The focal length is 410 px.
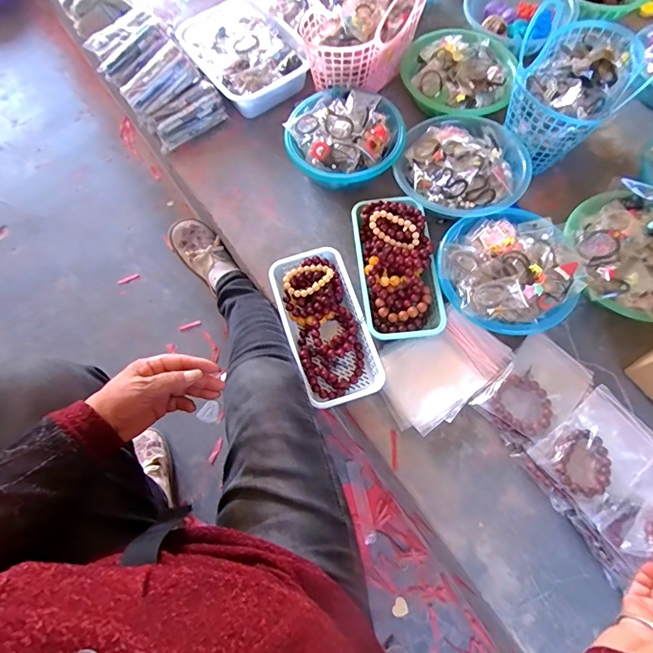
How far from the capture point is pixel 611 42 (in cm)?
73.6

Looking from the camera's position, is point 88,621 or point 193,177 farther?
point 193,177

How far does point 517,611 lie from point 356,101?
0.87 meters

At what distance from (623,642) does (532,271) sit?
46.3 centimetres

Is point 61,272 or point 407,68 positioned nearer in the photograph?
point 407,68

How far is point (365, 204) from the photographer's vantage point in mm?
741

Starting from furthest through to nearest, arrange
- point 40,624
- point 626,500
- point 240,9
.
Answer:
point 240,9, point 626,500, point 40,624

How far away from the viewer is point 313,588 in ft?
1.22

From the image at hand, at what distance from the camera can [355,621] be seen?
1.229 feet

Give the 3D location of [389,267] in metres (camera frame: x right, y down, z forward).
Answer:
(0.106, -0.099, 0.692)

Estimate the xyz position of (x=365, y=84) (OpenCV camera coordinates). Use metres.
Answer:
(0.078, -0.481, 0.815)

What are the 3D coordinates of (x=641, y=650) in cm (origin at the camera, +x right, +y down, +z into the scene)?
(29.3, 30.1, 38.2)

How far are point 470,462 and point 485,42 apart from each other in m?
0.83

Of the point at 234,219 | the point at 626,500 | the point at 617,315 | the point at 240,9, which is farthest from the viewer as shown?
the point at 240,9

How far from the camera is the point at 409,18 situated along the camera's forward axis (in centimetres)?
77.4

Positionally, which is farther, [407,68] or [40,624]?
[407,68]

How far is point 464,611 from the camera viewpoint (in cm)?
72.1

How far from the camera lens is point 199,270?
87.2 cm

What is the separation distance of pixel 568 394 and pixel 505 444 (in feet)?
0.40

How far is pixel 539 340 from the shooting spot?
2.145 feet

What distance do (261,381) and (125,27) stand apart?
33.87 inches

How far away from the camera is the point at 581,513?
1.852 ft

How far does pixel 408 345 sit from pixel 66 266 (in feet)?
2.81
